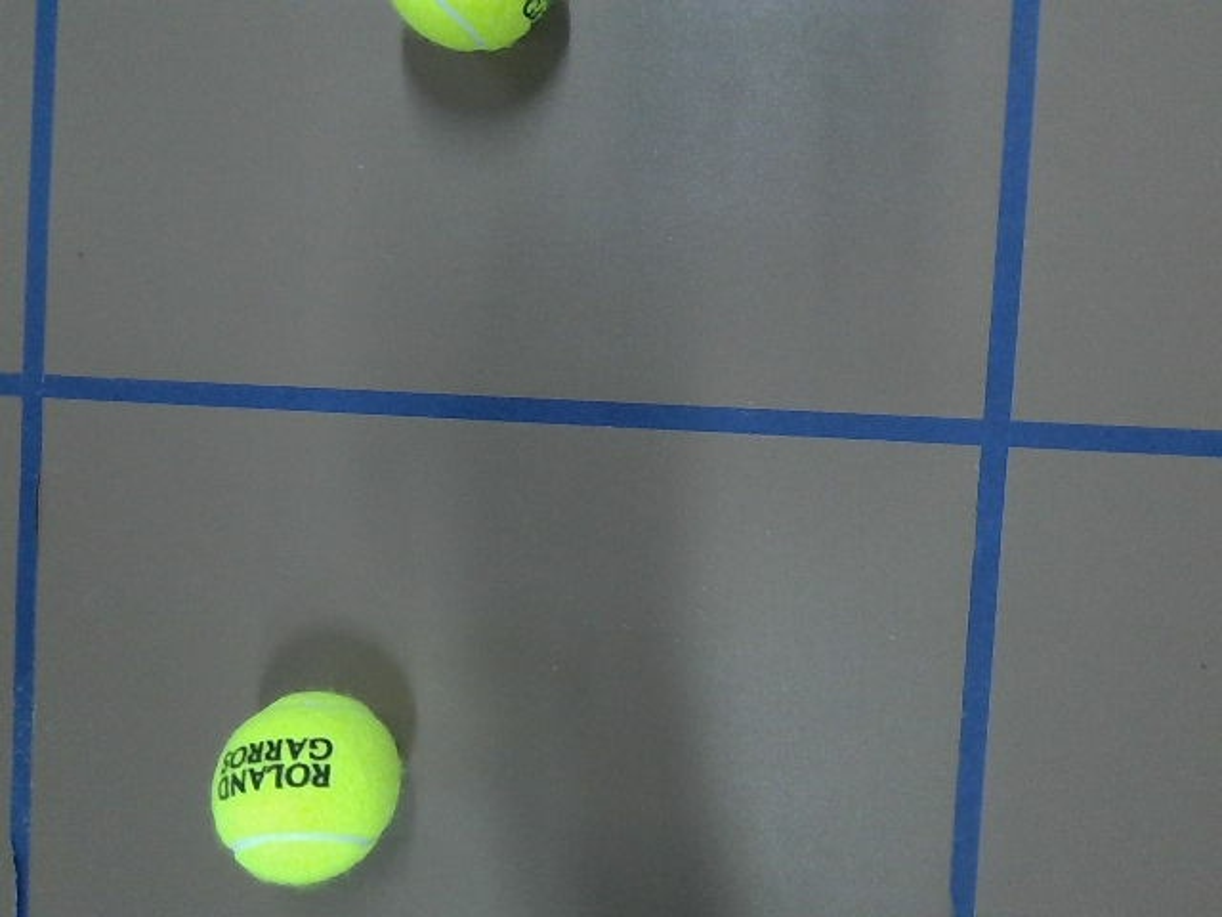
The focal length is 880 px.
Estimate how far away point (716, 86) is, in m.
0.346
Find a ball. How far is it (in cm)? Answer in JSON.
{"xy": [308, 774], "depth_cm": 31.2}
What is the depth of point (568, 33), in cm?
35.2
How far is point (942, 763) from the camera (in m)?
0.346
